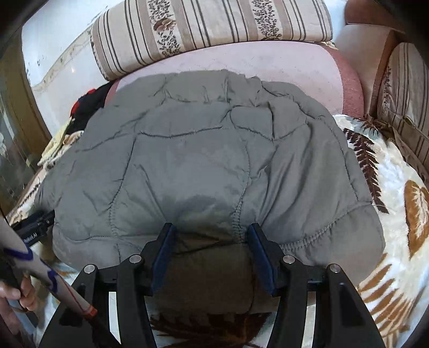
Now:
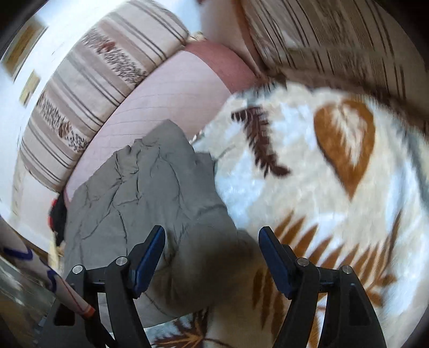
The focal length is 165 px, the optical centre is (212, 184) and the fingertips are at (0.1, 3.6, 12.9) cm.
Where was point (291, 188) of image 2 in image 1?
[387, 226]
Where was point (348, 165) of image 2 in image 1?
[414, 234]
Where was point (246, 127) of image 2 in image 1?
[356, 148]
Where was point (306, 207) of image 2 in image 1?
[389, 246]
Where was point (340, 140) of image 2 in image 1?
[415, 213]
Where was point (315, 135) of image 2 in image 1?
[404, 197]
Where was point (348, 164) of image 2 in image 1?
[415, 234]
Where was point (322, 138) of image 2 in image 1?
[407, 204]
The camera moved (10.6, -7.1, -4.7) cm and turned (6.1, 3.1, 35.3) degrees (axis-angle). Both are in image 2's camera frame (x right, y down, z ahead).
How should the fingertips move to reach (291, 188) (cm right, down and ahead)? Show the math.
Match in image 1: (387, 226)
Lens distortion: too large to triangulate
Estimated depth ≈ 16.6 cm
Right of the camera ≈ 8.7 cm
Down from the camera ≈ 0.4 cm
From the fingertips = (right, down, depth) - fingertips = (8.7, 0.4, 16.6) - (0.1, 3.6, 12.9) = (8.6, -3.2, 3.7) cm
Between the fingers? no
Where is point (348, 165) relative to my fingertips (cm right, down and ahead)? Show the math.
Match in image 1: (414, 234)
Lens distortion: too large to triangulate
Estimated depth ≈ 13.5 cm
Right of the camera ≈ 15.0 cm
Down from the camera ≈ -2.2 cm
From the fingertips = (right, down, depth) - fingertips = (15.0, -2.2, 13.5) - (0.1, 3.6, 12.9) = (14.9, -5.8, 0.6) cm
Between the fingers? no
